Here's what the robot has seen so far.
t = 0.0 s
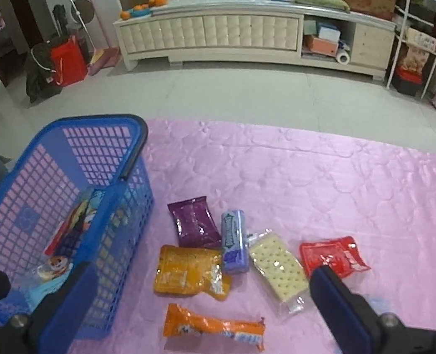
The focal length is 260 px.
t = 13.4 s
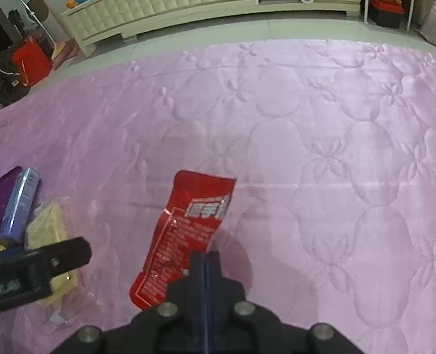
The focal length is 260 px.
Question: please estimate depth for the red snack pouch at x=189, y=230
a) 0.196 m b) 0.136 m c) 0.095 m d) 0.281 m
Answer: b

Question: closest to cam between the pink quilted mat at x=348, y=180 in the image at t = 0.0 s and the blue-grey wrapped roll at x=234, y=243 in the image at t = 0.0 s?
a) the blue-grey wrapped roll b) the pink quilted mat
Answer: a

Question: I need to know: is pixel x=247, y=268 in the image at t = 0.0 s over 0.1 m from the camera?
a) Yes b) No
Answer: a

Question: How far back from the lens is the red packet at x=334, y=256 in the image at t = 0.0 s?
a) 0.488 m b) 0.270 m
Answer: b

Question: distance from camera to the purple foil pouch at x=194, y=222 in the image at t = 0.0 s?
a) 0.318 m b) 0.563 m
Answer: a

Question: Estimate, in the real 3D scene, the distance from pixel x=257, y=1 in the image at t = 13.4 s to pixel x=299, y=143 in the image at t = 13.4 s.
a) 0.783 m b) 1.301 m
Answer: b

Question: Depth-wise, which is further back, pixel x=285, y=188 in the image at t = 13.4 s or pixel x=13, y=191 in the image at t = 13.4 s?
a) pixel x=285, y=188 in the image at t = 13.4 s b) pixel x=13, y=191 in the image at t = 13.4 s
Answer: b

